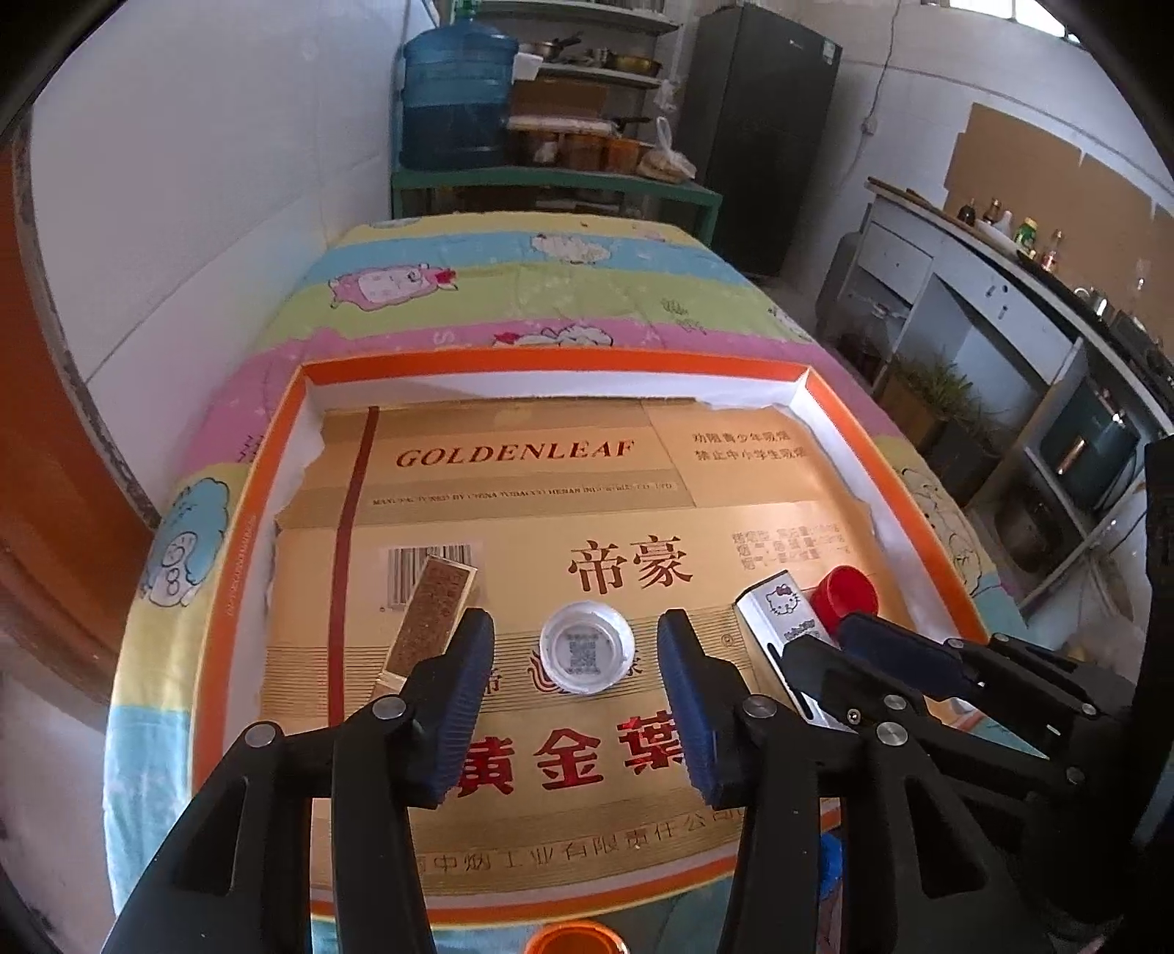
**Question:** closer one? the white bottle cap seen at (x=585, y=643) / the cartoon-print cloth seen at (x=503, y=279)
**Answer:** The white bottle cap

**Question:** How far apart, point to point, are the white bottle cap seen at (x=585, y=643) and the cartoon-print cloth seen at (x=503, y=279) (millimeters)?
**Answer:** Approximately 330 mm

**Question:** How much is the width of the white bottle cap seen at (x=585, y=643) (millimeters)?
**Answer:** Approximately 30 mm

